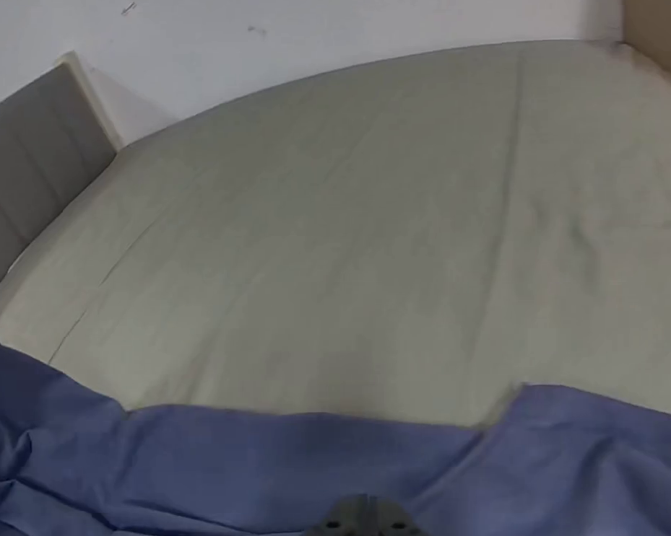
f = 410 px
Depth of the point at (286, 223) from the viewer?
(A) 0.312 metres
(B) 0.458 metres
B
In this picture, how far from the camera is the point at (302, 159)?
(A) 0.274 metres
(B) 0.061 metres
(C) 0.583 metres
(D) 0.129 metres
C
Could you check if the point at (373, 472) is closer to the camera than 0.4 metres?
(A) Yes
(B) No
A
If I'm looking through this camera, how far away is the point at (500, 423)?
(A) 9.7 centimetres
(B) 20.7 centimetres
B
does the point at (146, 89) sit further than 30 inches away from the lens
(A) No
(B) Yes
B
